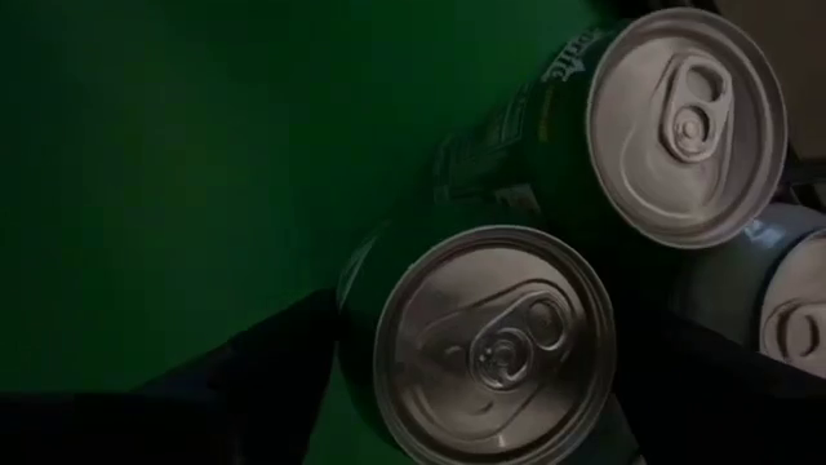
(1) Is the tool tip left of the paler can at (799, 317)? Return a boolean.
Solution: true
